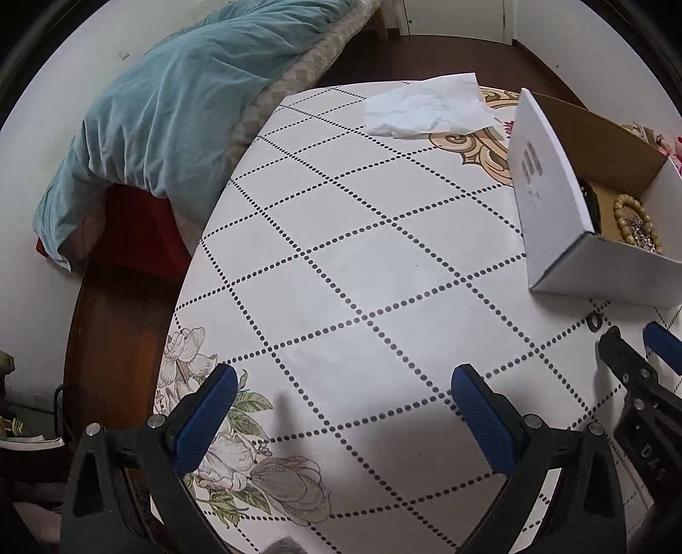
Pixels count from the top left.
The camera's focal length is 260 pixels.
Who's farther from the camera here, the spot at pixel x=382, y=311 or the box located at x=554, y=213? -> The spot at pixel x=382, y=311
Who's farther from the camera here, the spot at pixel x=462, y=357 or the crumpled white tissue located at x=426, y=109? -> The crumpled white tissue located at x=426, y=109
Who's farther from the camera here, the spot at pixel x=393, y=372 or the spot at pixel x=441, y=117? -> The spot at pixel x=441, y=117
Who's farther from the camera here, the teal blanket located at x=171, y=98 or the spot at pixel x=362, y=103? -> The spot at pixel x=362, y=103
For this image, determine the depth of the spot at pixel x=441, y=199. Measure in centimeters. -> Approximately 16.8 cm
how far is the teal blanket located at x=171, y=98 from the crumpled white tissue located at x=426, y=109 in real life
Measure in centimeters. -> Approximately 25.4 cm
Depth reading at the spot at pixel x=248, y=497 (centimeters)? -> Approximately 12.5 cm
